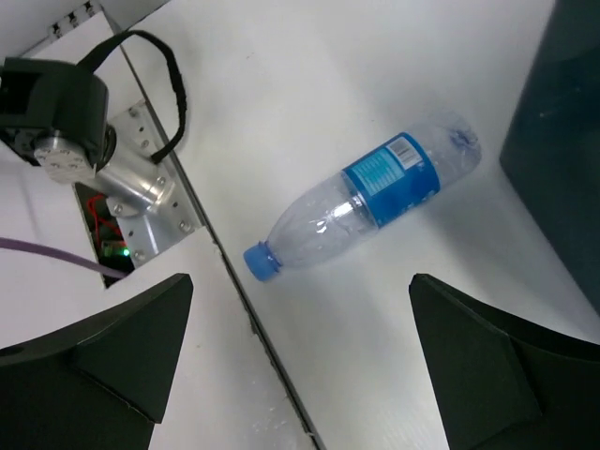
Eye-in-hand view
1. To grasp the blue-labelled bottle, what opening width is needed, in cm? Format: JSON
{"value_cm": 5.9}
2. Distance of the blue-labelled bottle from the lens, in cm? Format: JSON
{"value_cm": 30.0}
